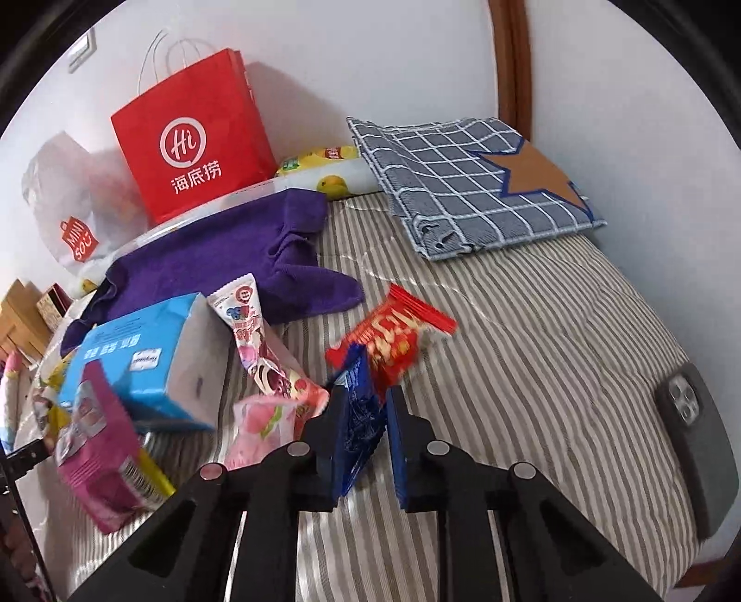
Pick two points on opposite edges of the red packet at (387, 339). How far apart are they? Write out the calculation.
Real size ≈ 4.2 cm
Endpoints: (365, 317), (413, 365)
Size in pixels = √((413 - 365)² + (365 - 317)²) = 68 px
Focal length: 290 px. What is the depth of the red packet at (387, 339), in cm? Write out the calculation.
Depth = focal length · real size / size in pixels = 290 · 4.2 / 68 = 17.9 cm
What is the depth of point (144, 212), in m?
0.38
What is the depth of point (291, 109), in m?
0.38
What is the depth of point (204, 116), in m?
0.28
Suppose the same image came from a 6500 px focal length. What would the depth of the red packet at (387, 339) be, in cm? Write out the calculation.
Depth = focal length · real size / size in pixels = 6500 · 4.2 / 68 = 401.5 cm
